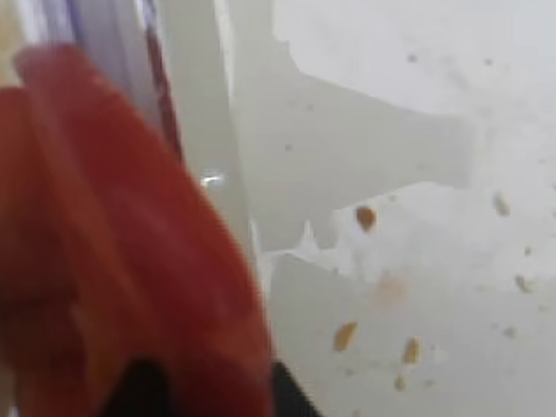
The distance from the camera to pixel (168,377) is 10.7 cm.
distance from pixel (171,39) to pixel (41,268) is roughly 5.0 cm
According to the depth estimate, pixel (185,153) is 15.1 cm from the camera.
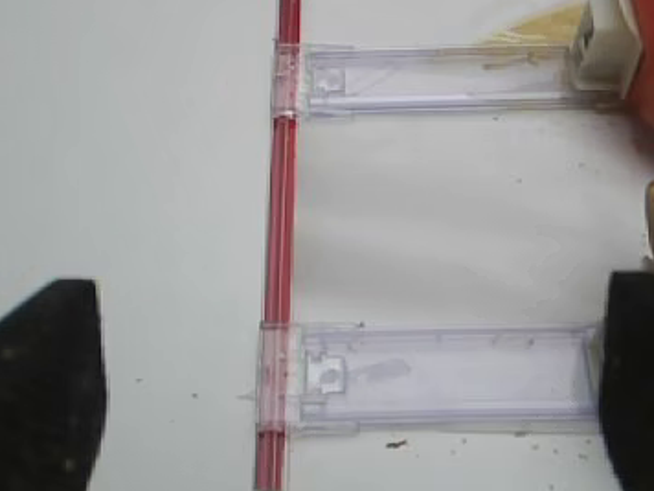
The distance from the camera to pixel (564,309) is 34.9 cm.
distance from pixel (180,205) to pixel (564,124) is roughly 16.9 cm
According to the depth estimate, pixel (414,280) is 35.8 cm from the camera.
